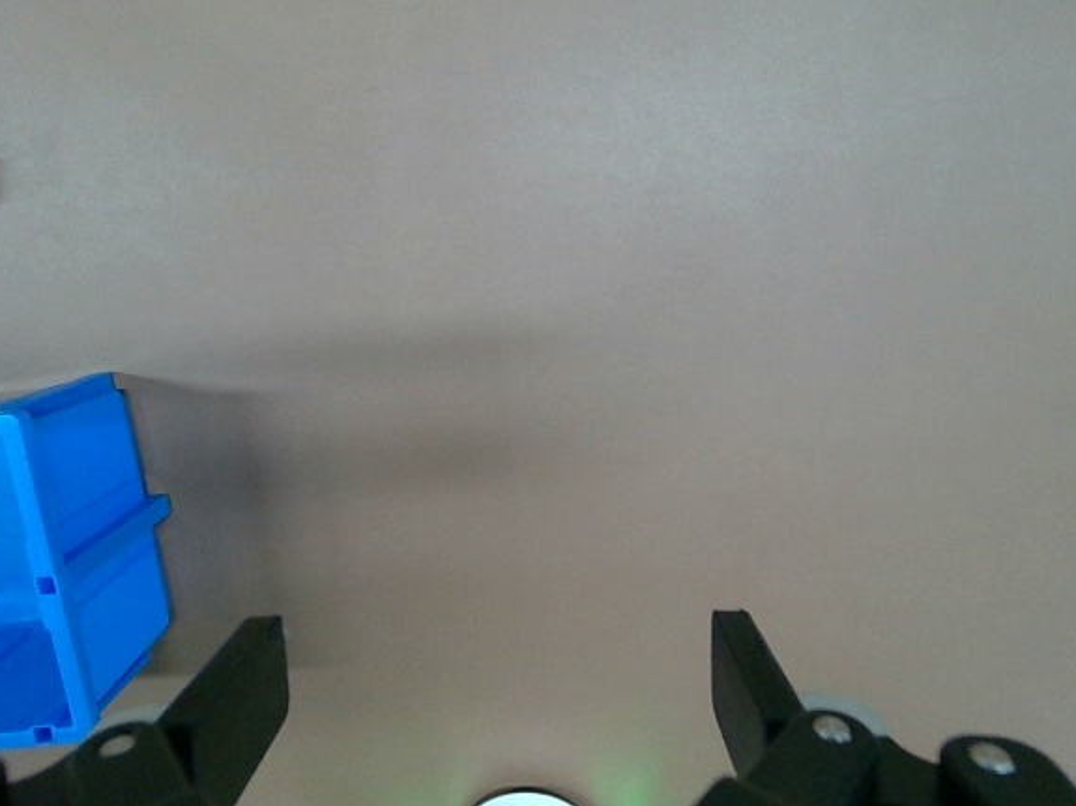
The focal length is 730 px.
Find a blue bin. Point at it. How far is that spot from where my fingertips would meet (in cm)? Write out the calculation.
Where the fingertips would meet: at (499, 625), depth ≈ 16.4 cm
Blue bin: at (53, 578), depth ≈ 49.8 cm
Ahead = object depth - fingertip depth = 49.8 - 16.4 = 33.4 cm
Right of the fingertips ≈ -33.2 cm
Down from the fingertips ≈ 9.1 cm
Straight-line distance = √(ahead² + right² + down²) = √(33.4² + (-33.2)² + 9.1²) = 48.0 cm
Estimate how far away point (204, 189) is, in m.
0.589
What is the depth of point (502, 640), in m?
0.665
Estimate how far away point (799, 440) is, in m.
0.618
